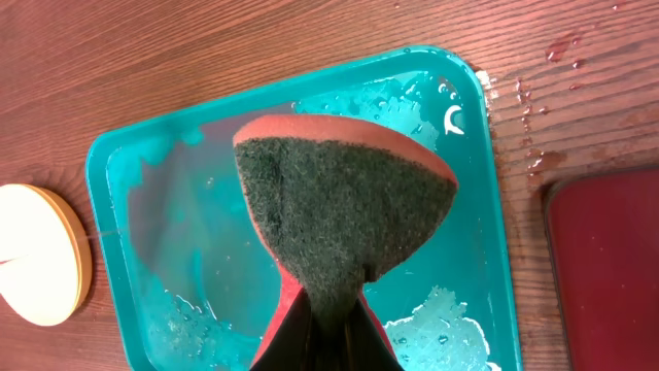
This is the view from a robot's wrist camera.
Question: More than 0.2 metres between the camera and the spot at pixel [145, 332]?
1) No 2) Yes
Answer: 2)

Question: Who's farther from the camera here, the spot at pixel [410, 67] or the spot at pixel [218, 215]?
1) the spot at pixel [218, 215] 2) the spot at pixel [410, 67]
Answer: 1)

Question: What margin of depth does the spot at pixel [204, 204] have over the spot at pixel [419, 102]?
1) 0.06 metres 2) 0.08 metres
Answer: 2)

Question: The spot at pixel [299, 34] is how far from the camera?
1) 0.08 metres 2) 0.29 metres 3) 0.04 metres 4) 0.15 metres
Answer: 2)

